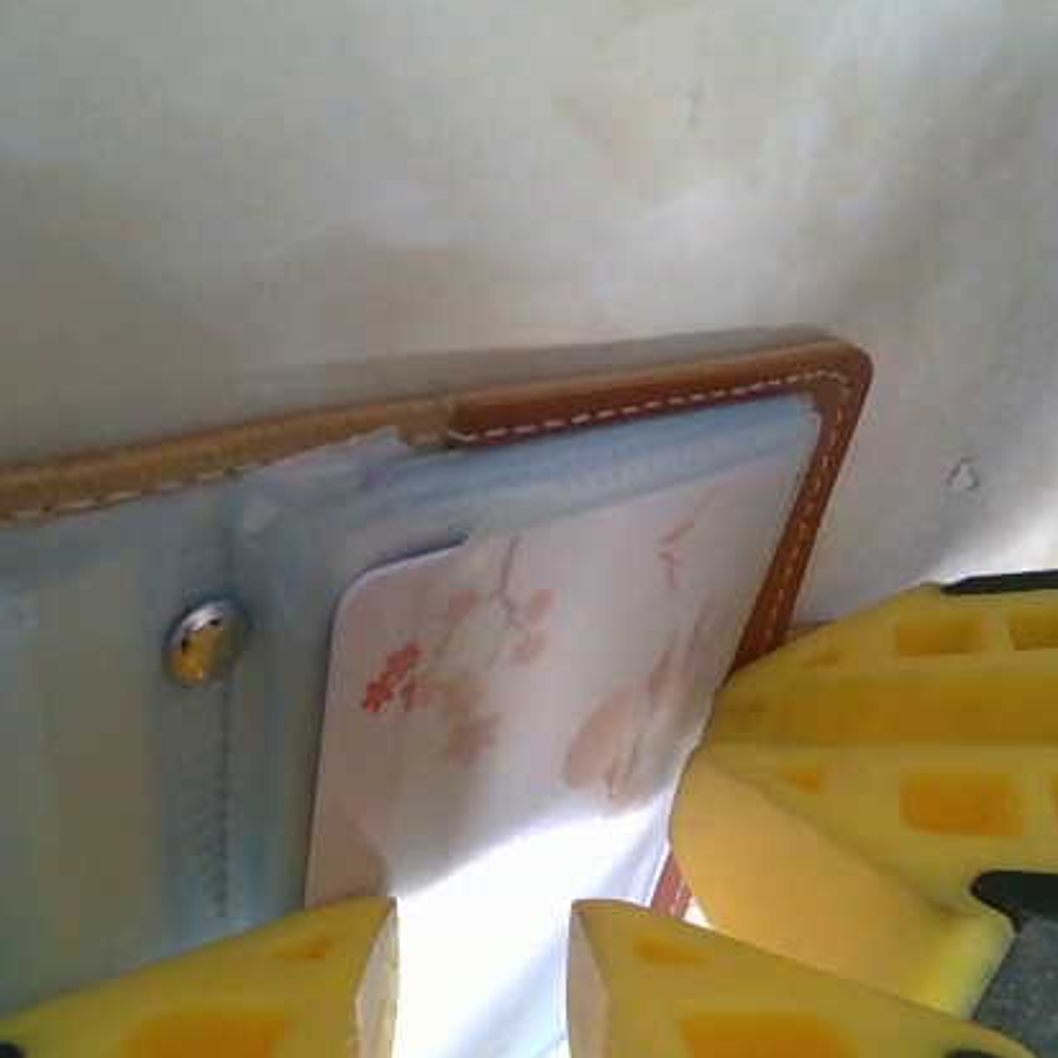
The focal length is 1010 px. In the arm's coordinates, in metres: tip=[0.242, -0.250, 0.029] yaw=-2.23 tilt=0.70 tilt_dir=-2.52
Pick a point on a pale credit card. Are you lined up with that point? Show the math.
Pale credit card: pixel (516, 672)
Where the gripper would land if it went straight down: (423, 882)
Error right in the image ≈ 0.011 m
Error up in the image ≈ 0.021 m
Image right, in the arm's axes = (cos(yaw), sin(yaw)) = (cos(-2.23), sin(-2.23)) = (-0.612, -0.790)
Image up, in the arm's axes = (-sin(yaw), cos(yaw)) = (0.790, -0.612)
Move = error right · image right + error up · image up = 0.011 · (-0.612, -0.790) + 0.021 · (0.790, -0.612) = (0.010, -0.022) m
New position = tip + move = (0.242, -0.250) + (0.010, -0.022) = (0.252, -0.272) m
Length of the move = √(0.010² + (-0.022)²) = 0.024 m
Lined up (within 0.02 m)? 0.024 ≥ 0.02, so no
